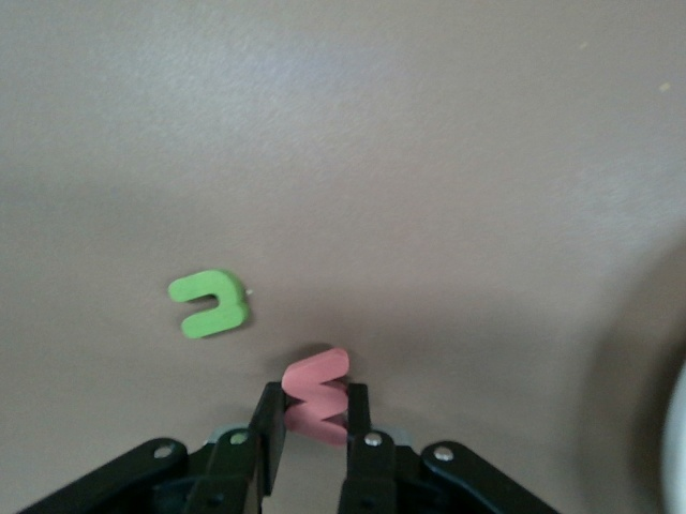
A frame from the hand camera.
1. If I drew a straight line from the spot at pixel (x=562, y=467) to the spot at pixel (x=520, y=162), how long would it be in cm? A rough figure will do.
12 cm
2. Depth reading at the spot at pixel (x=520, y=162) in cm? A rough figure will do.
16 cm
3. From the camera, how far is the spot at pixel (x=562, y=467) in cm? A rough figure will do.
17 cm
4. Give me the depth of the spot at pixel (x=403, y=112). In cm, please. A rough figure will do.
15 cm
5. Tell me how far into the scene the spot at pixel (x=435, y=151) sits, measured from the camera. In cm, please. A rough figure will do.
16 cm
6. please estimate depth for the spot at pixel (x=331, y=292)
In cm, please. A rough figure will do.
16 cm
